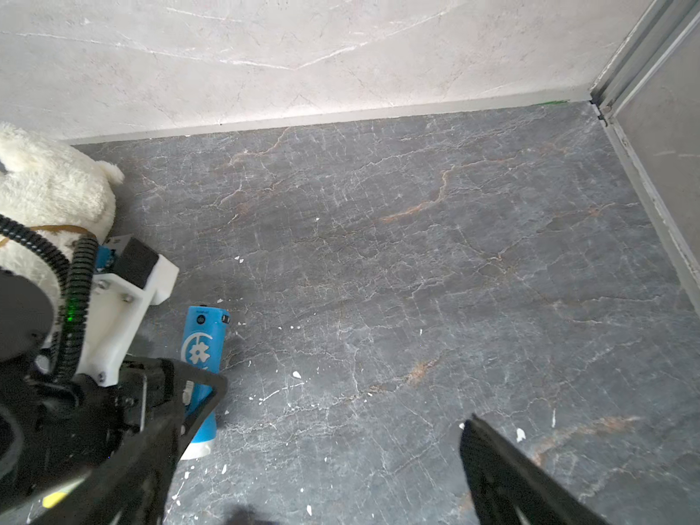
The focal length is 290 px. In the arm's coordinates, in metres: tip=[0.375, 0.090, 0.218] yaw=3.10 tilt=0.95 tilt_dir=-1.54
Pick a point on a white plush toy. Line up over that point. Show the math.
White plush toy: at (54, 192)
Spot straight below the gripper: (347, 429)
Gap right in the picture ≈ -0.318 m
Gap up in the picture ≈ 0.217 m
Picture right, in the arm's axes = (cos(yaw), sin(yaw)) = (cos(3.10), sin(3.10)) = (-0.999, 0.042)
Picture up, in the arm's axes = (-sin(yaw), cos(yaw)) = (-0.042, -0.999)
Move = gap right · picture right + gap up · picture up = -0.318 · (-0.999, 0.042) + 0.217 · (-0.042, -0.999) = (0.309, -0.230) m
Target = tip + move = (0.375, 0.090) + (0.309, -0.230) = (0.684, -0.140) m
Distance to move = √(0.309² + (-0.230)²) = 0.385 m
Lined up already (within 0.02 m)? 0.385 ≥ 0.02, so no
